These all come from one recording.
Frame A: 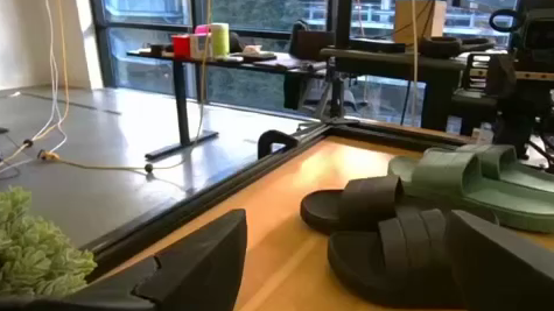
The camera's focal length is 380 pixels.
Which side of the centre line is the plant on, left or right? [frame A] Left
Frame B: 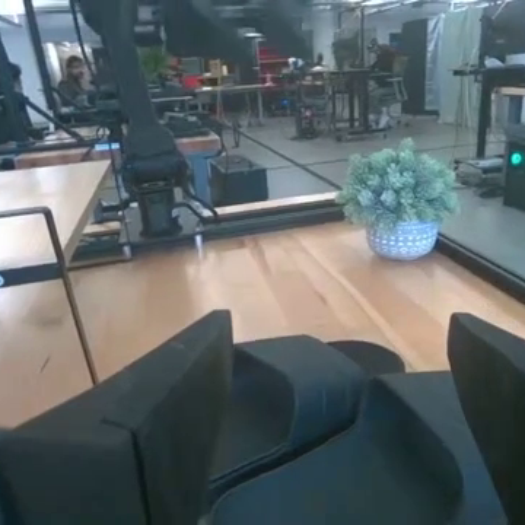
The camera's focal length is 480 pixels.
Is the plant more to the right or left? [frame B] Right
